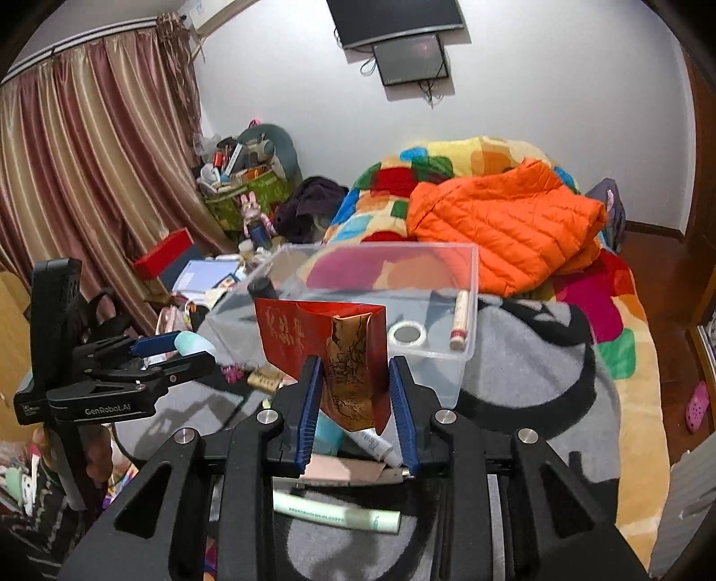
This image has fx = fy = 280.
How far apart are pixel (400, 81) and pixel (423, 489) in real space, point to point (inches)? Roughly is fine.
68 in or so.

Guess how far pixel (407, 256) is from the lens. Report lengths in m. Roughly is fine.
Its depth is about 0.31 m.

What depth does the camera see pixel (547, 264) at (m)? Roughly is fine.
It's 0.40 m away.

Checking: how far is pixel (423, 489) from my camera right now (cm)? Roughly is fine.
About 16 cm from the camera.

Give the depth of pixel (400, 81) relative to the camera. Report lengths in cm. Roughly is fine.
It's 121 cm away.

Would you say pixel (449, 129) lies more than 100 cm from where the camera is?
yes

